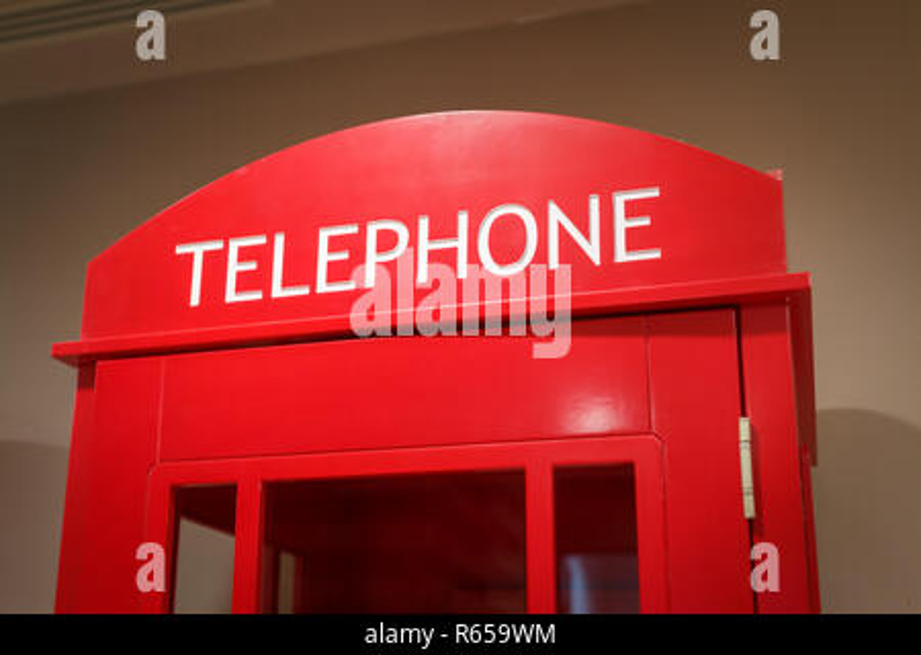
Find the distance between pixel (346, 441) and the camera. [cm] No need to be exact. Digits only. Answer: 184
Need depth of the red telephone box from the camera. [cm] No need to be exact. Digits only. Answer: 182
Report the depth value at the red painted wood panel seen at (402, 391). [cm] No need to be exact. Digits only. Answer: 184
